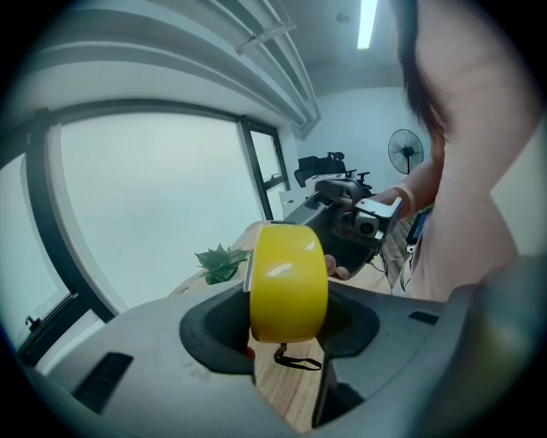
What's the depth of point 261,258 in this frame (centimeters)?
Close to 7 centimetres.

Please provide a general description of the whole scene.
A wide-angle view shows a gripper with dark fingertips around a rounded yellow object above a wooden surface. A person stands on the right with a hand near a similar-looking device, and a green plant is visible to the left of the yellow object. Large frosted windows with dark frames line the left side, and a fan is mounted or standing near the far wall.

For point 185,260 and the point near 289,281, which is farther from the camera?
I think point 185,260.

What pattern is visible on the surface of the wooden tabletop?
The tabletop shows a light wood grain pattern.

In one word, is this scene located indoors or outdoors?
Indoors

